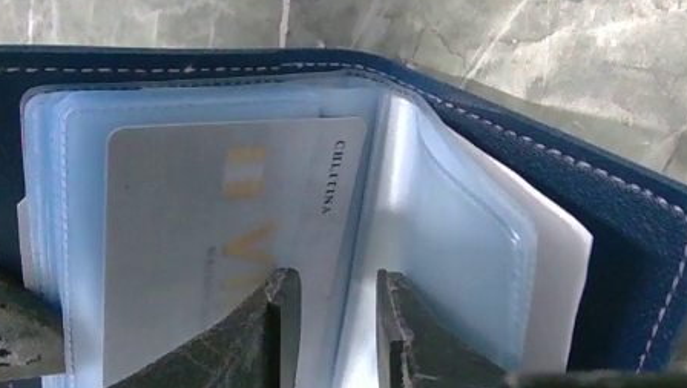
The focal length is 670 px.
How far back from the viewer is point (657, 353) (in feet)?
0.347

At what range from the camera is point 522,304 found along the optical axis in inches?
4.22

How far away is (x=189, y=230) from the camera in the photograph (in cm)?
13.0

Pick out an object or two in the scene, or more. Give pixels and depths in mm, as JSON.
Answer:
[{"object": "credit card", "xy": [223, 236], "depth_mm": 134}]

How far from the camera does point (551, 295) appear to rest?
10.7 centimetres

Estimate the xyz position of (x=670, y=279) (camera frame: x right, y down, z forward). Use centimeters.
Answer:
(5.1, 1.3, 10.2)

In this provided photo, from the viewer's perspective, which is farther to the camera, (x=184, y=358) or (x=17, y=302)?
(x=17, y=302)

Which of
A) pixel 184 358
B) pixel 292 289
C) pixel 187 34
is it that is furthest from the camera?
pixel 187 34

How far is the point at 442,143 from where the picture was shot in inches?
4.85

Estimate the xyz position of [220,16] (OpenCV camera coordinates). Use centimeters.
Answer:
(-3.5, -5.0, 18.9)

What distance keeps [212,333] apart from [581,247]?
5.9 cm

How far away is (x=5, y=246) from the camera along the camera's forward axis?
5.11 inches

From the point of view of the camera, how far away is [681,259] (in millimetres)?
100

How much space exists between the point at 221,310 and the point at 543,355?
6.8 cm

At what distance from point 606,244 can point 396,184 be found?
0.045m

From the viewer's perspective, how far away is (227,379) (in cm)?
8.6

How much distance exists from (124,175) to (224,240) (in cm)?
2.4

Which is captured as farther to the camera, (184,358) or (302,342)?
(302,342)
